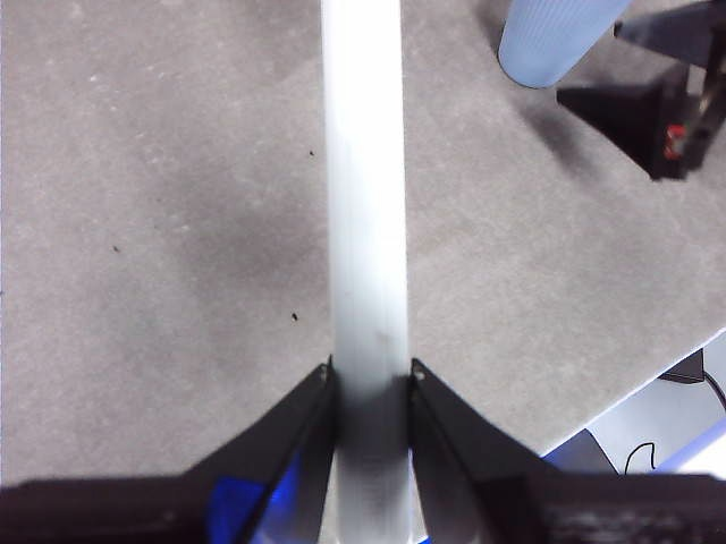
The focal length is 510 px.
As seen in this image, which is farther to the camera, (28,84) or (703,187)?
(703,187)

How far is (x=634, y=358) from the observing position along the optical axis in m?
0.350

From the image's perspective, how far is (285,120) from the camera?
1.252 ft

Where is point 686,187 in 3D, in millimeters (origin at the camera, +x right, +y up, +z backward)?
(242, 66, -398)

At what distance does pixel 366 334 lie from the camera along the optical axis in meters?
0.115

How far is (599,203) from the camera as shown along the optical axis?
0.386 m

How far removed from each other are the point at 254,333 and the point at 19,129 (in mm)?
221

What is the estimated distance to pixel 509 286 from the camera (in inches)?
14.07

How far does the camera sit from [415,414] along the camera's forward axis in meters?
0.113

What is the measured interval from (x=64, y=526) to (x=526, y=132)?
402 millimetres

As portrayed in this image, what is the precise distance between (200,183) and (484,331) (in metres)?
0.221

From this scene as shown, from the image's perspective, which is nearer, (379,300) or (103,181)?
(379,300)

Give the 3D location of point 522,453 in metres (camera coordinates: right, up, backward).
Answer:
(0.025, -0.030, -0.086)

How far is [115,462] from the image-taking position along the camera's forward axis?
299 mm

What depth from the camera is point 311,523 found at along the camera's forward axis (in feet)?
0.343

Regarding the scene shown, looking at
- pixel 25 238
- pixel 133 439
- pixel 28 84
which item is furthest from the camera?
pixel 28 84

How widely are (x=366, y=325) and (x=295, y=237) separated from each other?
0.807 feet
